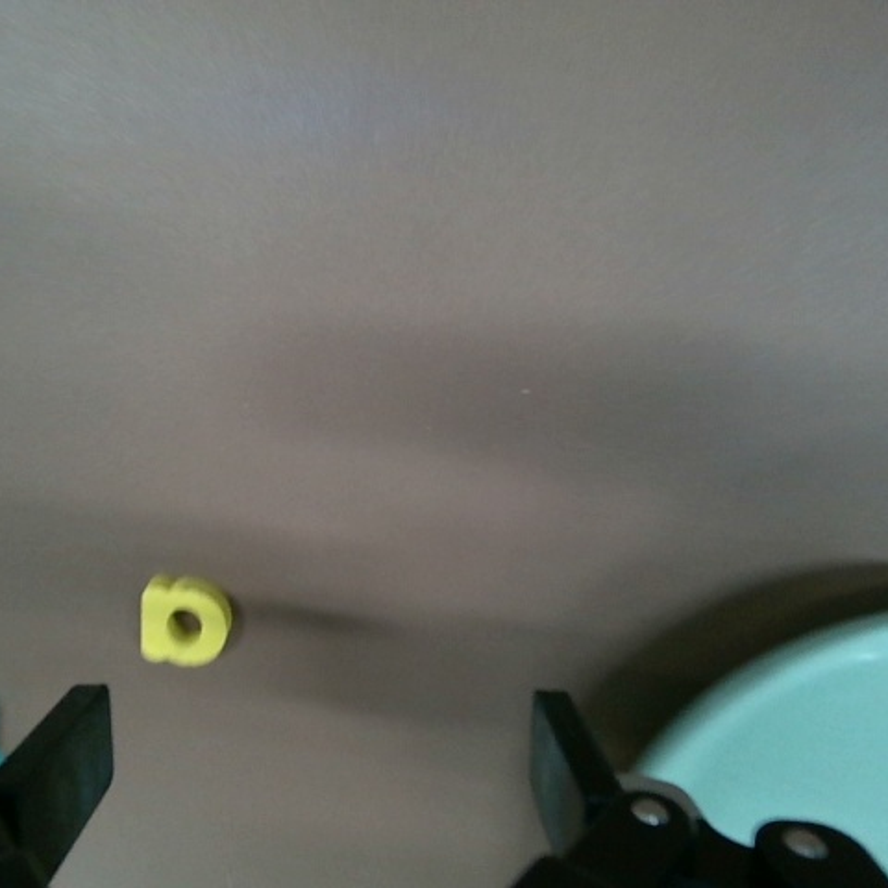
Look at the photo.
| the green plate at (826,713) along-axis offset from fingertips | 4 cm |
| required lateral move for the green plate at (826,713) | Right |
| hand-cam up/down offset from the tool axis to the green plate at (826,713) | Down: 2 cm |
